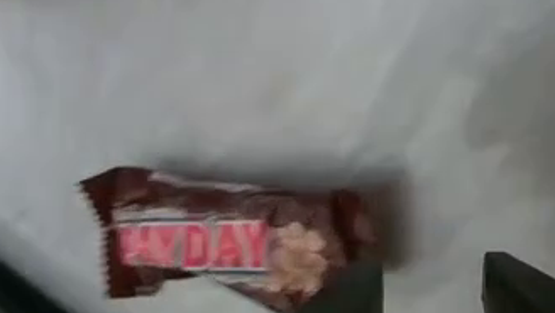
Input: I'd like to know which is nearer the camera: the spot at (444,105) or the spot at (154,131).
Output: Closer: the spot at (444,105)
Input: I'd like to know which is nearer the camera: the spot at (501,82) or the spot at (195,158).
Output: Closer: the spot at (501,82)
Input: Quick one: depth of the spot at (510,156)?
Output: The spot at (510,156) sits about 0.137 meters away.
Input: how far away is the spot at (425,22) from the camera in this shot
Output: Estimated at 0.136 meters.
